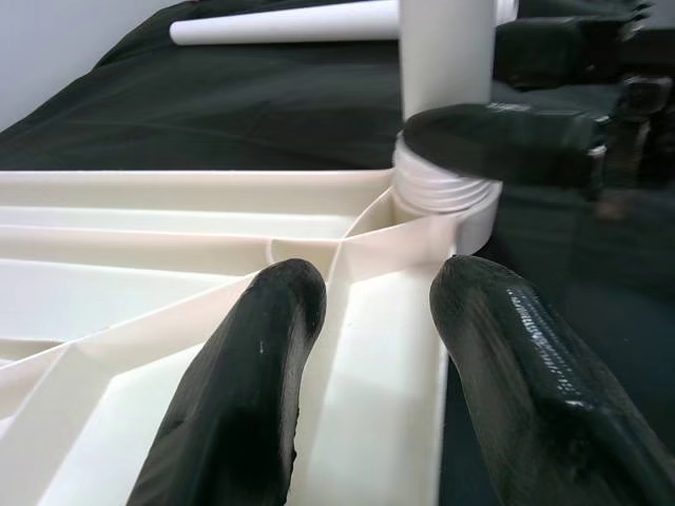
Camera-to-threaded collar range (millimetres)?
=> 192 mm
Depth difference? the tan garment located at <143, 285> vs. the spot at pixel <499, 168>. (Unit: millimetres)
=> not in this picture
